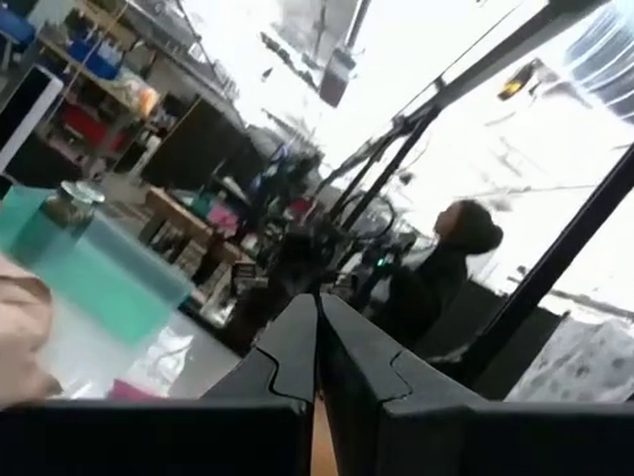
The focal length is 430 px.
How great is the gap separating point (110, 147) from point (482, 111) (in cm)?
369.1

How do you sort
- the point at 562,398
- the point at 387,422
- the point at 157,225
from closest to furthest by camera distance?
the point at 387,422, the point at 157,225, the point at 562,398

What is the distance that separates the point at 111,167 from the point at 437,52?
139.25 inches

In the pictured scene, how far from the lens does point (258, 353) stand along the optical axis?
0.072 metres

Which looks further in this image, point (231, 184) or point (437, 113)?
point (231, 184)

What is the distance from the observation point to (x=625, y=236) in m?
3.686

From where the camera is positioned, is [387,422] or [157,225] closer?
[387,422]

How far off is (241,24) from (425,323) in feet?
13.787

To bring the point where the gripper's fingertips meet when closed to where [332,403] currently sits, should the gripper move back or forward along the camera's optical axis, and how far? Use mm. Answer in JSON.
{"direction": "back", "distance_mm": 21}

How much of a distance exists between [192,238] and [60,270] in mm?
1229

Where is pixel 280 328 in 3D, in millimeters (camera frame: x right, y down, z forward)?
(-7, 18, 83)

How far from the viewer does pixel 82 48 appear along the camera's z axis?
406.4 centimetres

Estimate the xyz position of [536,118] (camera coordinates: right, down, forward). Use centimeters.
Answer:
(176.0, -96.3, 359.3)

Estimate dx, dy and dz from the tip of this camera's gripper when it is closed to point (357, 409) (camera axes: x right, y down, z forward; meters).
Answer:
(0.006, 0.009, -0.038)

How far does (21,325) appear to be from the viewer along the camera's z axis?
0.358 metres

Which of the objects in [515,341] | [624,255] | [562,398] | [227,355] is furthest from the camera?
[624,255]

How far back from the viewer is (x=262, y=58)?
4.850 m

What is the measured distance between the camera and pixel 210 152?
4533 mm

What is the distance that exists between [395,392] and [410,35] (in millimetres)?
3803

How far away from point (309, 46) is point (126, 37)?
6.839ft

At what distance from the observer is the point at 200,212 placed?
1.955 metres

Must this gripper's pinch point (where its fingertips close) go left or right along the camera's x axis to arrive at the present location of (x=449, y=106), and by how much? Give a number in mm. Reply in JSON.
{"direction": "right", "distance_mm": 844}

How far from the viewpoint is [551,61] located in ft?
8.255

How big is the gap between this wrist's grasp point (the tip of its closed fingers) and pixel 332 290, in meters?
0.506

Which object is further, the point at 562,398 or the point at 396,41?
the point at 396,41

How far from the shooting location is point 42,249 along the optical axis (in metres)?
0.507

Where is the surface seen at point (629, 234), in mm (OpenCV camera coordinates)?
(2520, -26, 3665)
